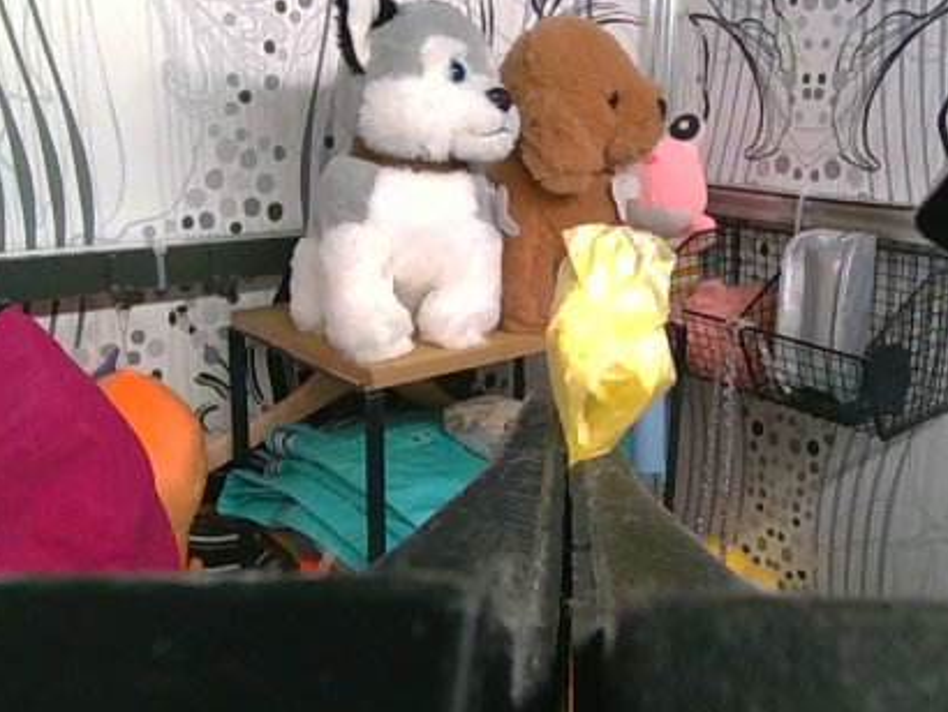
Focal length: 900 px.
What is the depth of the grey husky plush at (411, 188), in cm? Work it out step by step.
Real size ≈ 22.8 cm
Edge pixels: (384, 361), (442, 3)
Apparent size = √((442 - 384)² + (361 - 3)²) = 363 px
Depth = focal length × real size / apparent size = 900 × 22.8 / 363 = 56.5 cm
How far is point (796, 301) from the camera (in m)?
0.702
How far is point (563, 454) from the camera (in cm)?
11.7
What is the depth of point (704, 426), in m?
0.951
